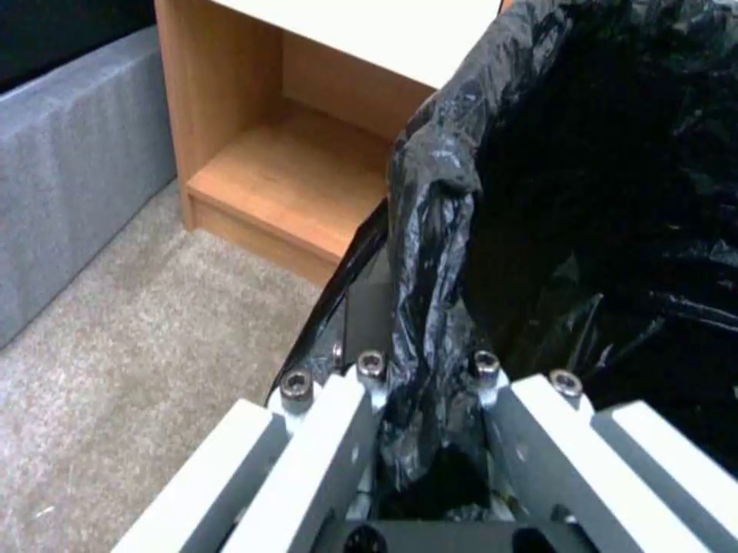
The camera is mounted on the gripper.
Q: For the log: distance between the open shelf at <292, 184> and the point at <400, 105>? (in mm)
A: 255
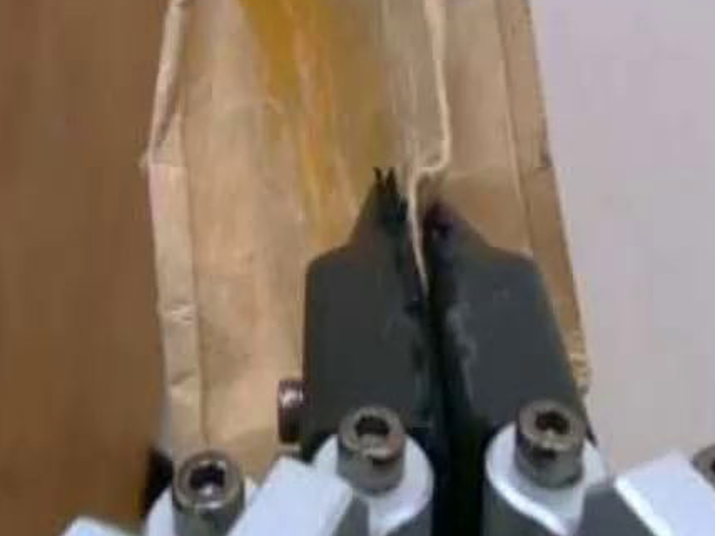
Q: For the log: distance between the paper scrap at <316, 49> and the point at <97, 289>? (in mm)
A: 488
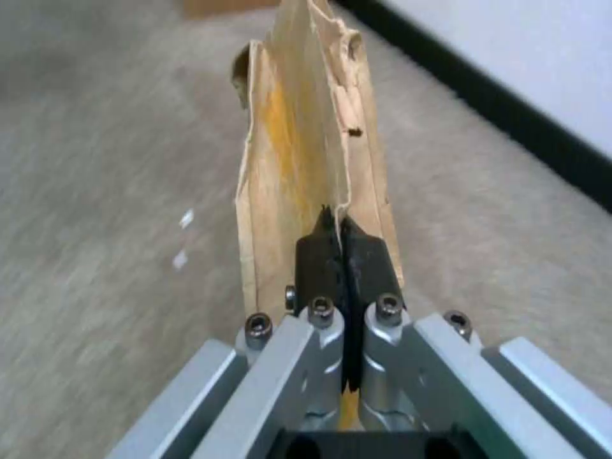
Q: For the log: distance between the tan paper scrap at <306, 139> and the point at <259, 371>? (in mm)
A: 102
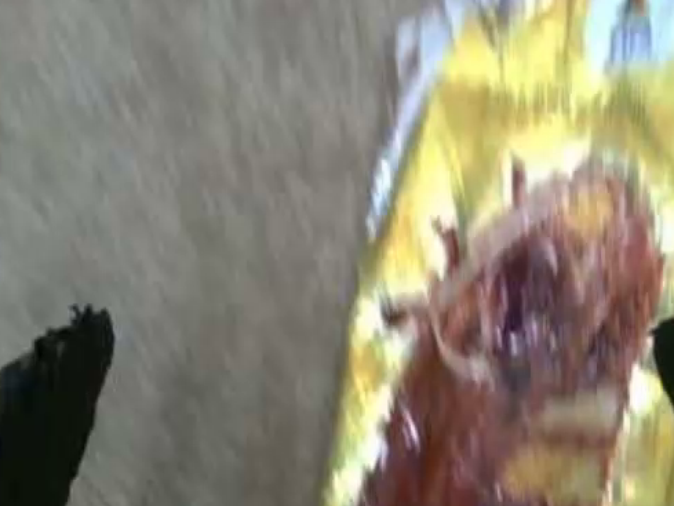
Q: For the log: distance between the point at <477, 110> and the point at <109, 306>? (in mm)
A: 94
